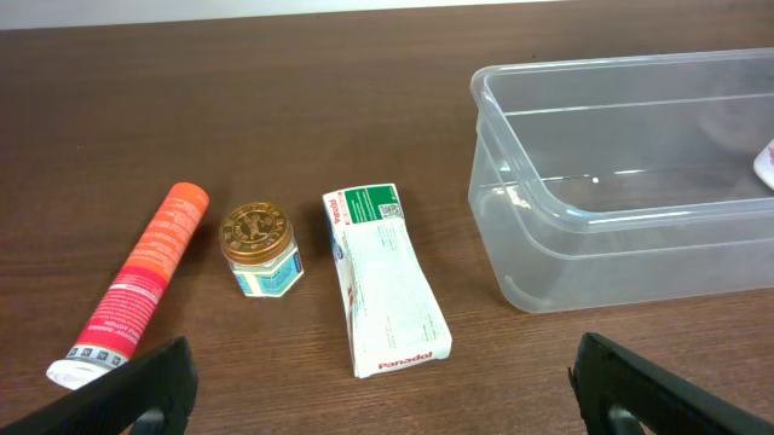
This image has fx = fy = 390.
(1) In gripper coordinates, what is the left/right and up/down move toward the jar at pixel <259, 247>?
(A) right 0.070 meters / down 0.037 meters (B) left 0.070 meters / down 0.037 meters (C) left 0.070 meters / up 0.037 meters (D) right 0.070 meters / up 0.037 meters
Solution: (B)
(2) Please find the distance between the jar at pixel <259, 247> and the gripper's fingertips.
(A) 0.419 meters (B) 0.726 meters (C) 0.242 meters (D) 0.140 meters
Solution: (D)
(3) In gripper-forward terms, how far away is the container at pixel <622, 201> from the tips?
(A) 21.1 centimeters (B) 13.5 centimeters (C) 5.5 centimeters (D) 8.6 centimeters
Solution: (A)
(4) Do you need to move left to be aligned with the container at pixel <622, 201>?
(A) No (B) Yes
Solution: (A)
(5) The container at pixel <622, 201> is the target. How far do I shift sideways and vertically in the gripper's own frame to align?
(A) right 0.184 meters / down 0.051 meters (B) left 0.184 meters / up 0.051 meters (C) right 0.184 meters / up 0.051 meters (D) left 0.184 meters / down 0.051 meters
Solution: (A)
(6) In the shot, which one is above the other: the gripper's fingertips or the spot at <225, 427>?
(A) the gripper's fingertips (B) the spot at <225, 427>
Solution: (A)
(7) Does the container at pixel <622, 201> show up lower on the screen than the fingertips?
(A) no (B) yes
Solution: (A)
